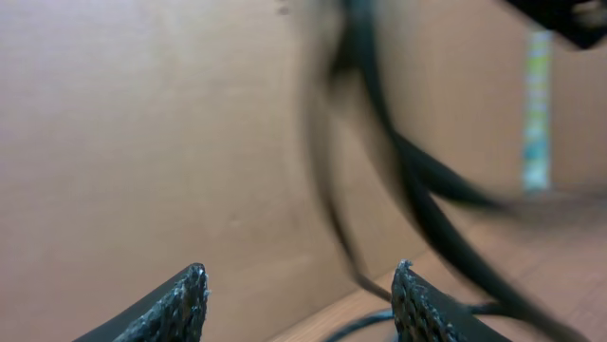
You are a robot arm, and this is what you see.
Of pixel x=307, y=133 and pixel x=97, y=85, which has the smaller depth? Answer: Pixel x=97, y=85, by the look of it.
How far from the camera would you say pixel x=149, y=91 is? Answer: That's 40.3 cm.
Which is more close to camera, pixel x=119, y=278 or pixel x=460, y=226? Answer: The nearer one is pixel x=119, y=278.
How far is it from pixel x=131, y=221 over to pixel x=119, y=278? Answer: They're about 8.0 cm apart.
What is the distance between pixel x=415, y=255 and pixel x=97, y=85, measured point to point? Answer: It's about 65.1 cm.
